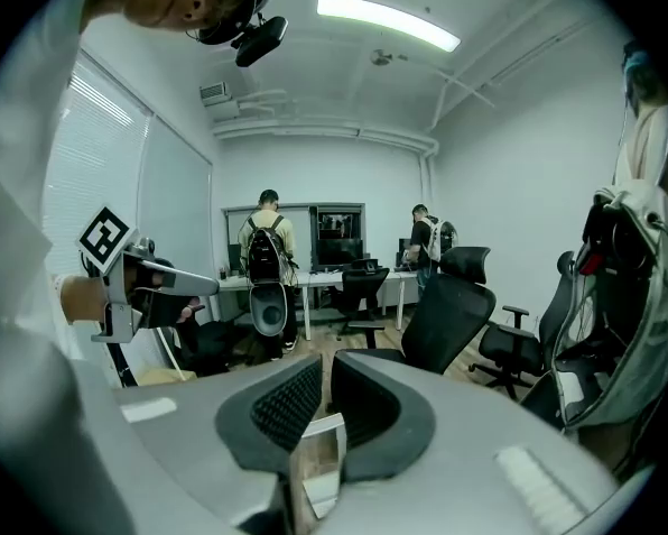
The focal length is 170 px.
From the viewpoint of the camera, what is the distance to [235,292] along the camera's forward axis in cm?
264.4

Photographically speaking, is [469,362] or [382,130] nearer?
[469,362]

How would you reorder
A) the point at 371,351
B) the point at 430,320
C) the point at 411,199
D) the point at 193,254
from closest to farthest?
the point at 430,320 → the point at 371,351 → the point at 193,254 → the point at 411,199

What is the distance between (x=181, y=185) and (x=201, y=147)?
0.714 meters

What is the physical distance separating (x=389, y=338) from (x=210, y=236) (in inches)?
106.75

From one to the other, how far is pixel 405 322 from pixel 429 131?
3.133 metres

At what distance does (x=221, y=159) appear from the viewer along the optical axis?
2.111 metres

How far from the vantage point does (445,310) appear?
78.2 cm

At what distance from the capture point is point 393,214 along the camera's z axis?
8.789 feet

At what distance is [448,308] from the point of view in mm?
764

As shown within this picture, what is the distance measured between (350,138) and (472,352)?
3433mm

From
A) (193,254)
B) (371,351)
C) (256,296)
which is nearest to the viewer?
(371,351)

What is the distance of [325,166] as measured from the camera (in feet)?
7.942

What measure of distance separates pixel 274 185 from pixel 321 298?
1972 millimetres

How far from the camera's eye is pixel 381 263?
8.865 ft

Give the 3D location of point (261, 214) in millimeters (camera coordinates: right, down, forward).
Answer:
(-650, -480, 1427)

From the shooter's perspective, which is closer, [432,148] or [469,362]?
[469,362]

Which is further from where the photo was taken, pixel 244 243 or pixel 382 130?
pixel 382 130

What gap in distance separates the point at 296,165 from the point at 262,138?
2.420 feet

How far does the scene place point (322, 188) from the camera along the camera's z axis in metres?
2.459

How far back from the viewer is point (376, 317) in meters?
2.584

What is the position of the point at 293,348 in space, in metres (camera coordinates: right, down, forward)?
(-0.458, 0.913, 1.774)

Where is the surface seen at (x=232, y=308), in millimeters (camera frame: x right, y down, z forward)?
(-1633, 667, 2437)
